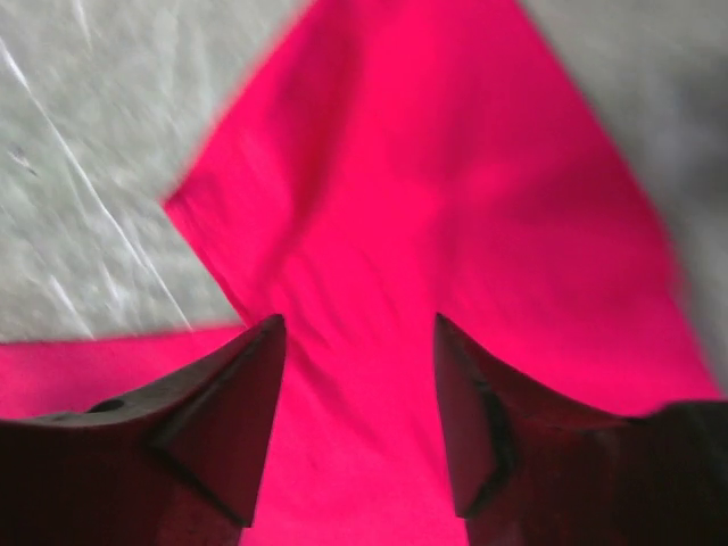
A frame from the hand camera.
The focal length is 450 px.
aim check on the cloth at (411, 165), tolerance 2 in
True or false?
true
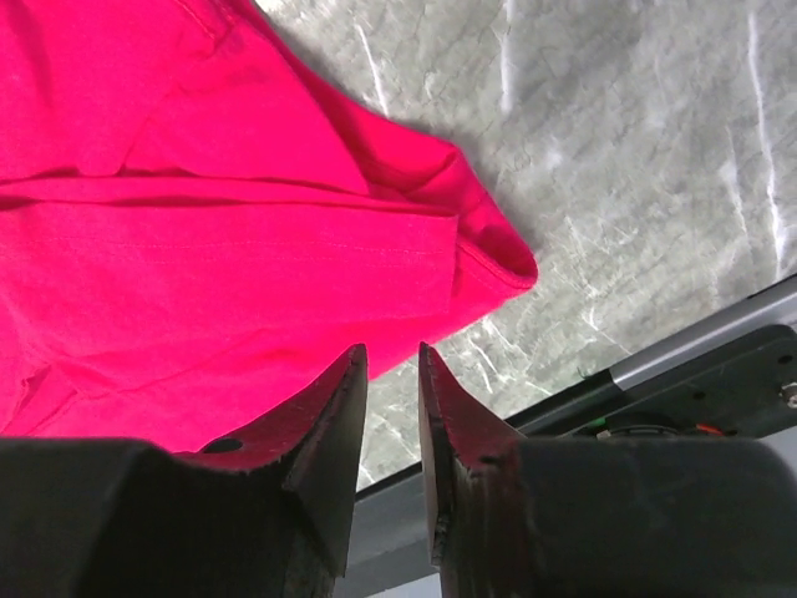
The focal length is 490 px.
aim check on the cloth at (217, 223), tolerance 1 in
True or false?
false
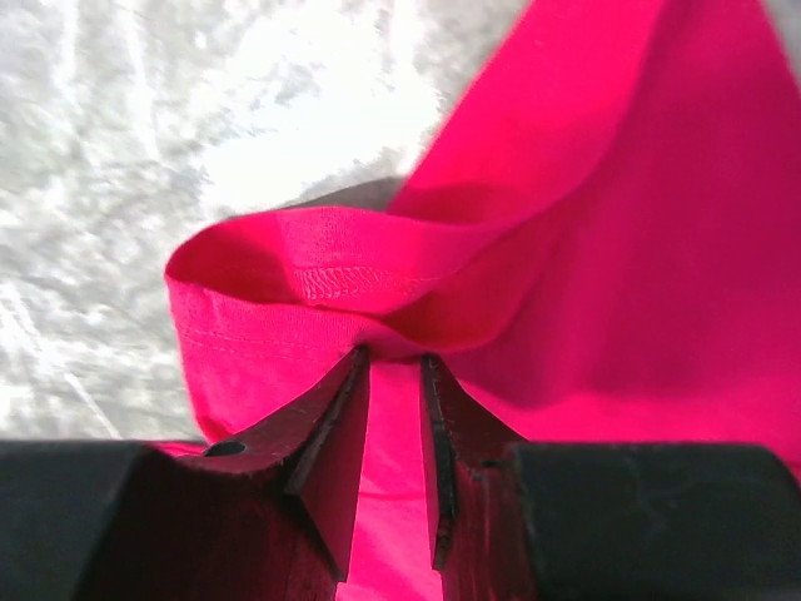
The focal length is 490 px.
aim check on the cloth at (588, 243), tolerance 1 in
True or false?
false
